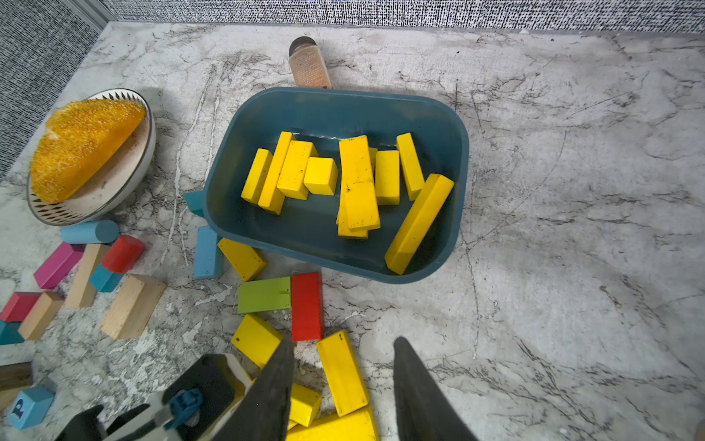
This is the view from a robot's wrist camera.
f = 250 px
Is the long yellow block at (253, 187) within 4.3 inches of the gripper fingertips along a straight line? Return a boolean.

False

Does pushing the gripper 5 inches ahead make its fingertips undershoot the blue bin at (324, 117)? Return a boolean.

True

Quick one: is the blue bin at (324, 117) right or left of the gripper in the frame?

Left.

Ignoring horizontal offset, is the blue bin at (324, 117) down or up from the long yellow block at (253, 187) in the frame?

Up.

